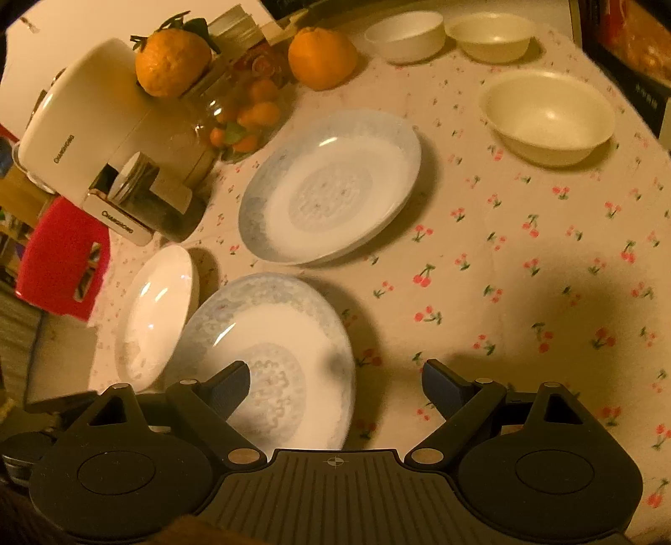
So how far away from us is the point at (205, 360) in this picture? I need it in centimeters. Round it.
25 centimetres.
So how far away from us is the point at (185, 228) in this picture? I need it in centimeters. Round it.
36 centimetres.
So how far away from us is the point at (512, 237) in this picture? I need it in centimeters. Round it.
19 centimetres.
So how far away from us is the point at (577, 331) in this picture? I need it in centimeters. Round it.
14 centimetres.
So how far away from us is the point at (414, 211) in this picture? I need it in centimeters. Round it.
23 centimetres.
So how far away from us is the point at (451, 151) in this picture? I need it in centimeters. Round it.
24 centimetres.
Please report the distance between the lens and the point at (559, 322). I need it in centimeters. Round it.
15 centimetres.
